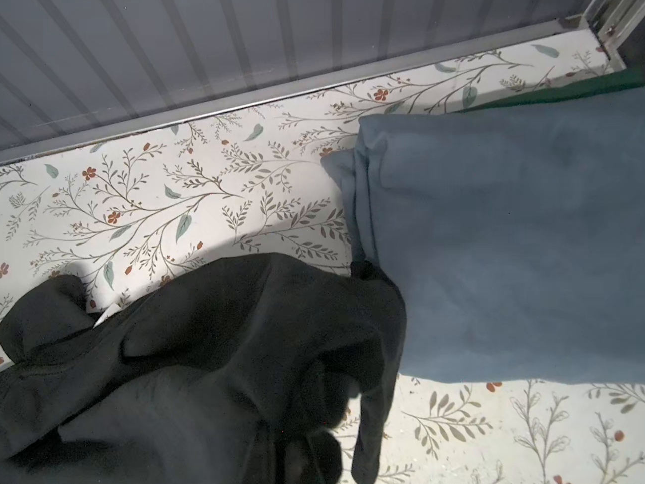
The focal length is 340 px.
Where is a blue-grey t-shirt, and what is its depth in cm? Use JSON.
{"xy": [573, 245], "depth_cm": 24.7}
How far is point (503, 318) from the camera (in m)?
0.242
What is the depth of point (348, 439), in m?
0.285
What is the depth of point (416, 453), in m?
0.274
